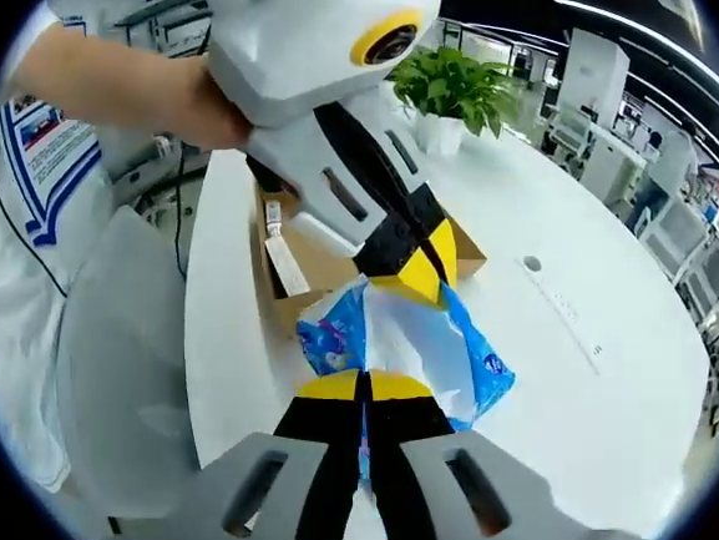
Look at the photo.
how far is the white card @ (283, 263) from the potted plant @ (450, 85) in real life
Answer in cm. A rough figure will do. 57
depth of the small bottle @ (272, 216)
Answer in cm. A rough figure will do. 44
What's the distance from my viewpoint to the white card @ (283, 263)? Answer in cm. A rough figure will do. 33
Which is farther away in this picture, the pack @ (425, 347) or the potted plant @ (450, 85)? potted plant
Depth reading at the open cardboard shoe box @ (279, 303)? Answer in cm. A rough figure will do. 27
